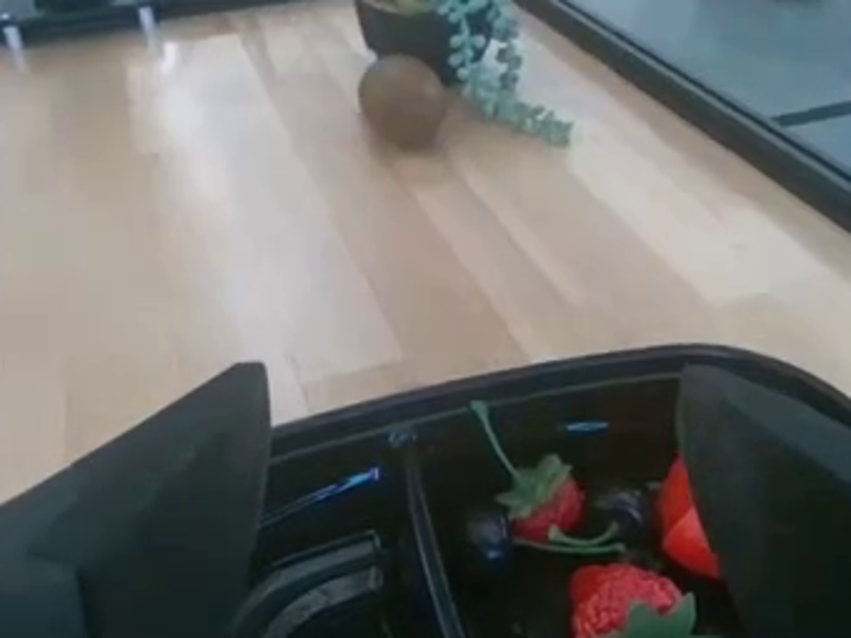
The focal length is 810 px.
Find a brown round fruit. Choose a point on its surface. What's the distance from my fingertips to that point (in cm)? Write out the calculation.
Where the fingertips would meet: at (482, 415), depth ≈ 10.9 cm
Brown round fruit: at (399, 86), depth ≈ 48.3 cm
Ahead = object depth - fingertip depth = 48.3 - 10.9 = 37.4 cm
Right of the fingertips ≈ -1.3 cm
Down from the fingertips ≈ -13.2 cm
Total distance = sqrt(ahead^2 + right^2 + down^2) = sqrt(37.4^2 + (-1.3)^2 + (-13.2)^2) = 39.7 cm
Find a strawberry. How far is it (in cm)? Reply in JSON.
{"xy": [634, 619], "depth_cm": 21.8}
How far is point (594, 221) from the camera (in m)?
0.43
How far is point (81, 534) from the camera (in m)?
0.06
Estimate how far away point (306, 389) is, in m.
0.33
